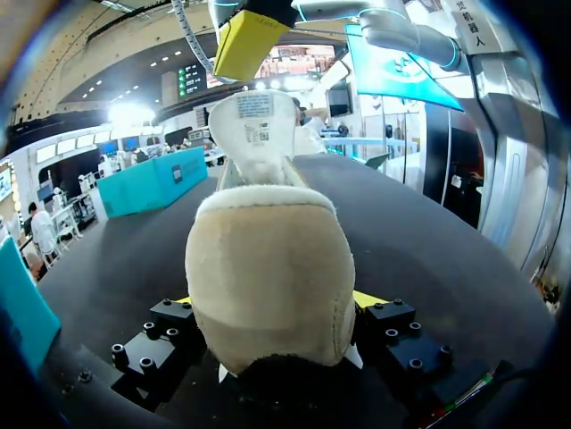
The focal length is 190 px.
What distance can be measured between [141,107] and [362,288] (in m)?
6.838

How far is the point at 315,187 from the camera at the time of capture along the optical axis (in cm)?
45.3

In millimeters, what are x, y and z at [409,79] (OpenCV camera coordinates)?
(916, -1008, 853)

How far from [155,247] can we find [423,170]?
2061 millimetres

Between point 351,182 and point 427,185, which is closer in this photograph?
point 351,182

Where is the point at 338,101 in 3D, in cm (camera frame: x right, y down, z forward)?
(160.7, -344.3, 460.7)

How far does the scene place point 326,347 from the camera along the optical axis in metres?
0.055

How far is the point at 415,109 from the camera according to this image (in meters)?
2.074

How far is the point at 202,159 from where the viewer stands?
27.93 inches

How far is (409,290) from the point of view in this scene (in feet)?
0.464

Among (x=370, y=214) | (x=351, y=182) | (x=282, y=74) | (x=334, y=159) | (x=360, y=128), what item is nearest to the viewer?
(x=370, y=214)

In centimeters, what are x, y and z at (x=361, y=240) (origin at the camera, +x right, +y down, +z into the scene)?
(10.0, 2.8, 22.8)

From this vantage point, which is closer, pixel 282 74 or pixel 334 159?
pixel 334 159

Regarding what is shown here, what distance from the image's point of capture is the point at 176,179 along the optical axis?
0.502m

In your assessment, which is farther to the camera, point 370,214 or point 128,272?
point 370,214

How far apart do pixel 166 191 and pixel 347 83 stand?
19.114 feet

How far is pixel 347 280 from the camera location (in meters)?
0.061

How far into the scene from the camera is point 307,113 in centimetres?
154.2

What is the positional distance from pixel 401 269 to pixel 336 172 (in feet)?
1.531

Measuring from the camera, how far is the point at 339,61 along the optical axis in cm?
394.2

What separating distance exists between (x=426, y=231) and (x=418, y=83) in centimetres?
142.2

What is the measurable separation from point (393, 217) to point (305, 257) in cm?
27.9

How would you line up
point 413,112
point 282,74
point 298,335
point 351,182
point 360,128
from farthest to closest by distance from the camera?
point 282,74 > point 360,128 > point 413,112 > point 351,182 > point 298,335
